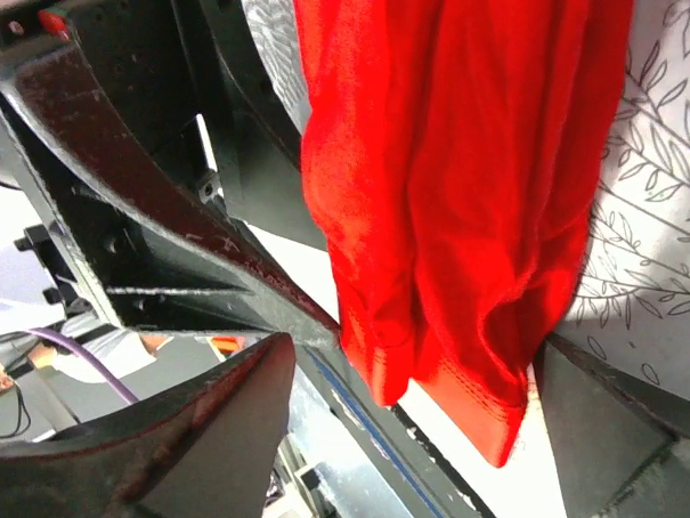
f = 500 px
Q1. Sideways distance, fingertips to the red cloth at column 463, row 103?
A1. 0.4 in to the right

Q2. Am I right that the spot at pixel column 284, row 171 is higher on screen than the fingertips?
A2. yes

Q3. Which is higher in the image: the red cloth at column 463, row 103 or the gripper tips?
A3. the red cloth at column 463, row 103

